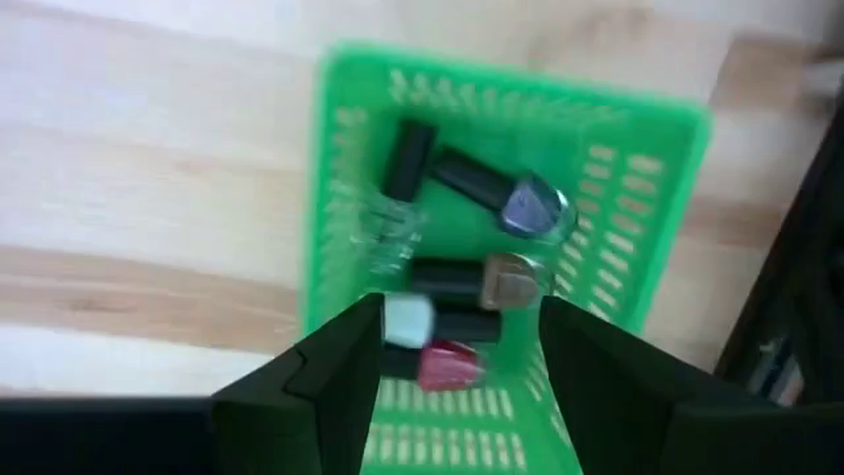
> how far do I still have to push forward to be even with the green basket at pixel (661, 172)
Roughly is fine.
0.04 meters.
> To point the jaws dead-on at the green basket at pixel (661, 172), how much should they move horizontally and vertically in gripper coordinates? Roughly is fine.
0.06 meters to the right and 0.03 meters up.
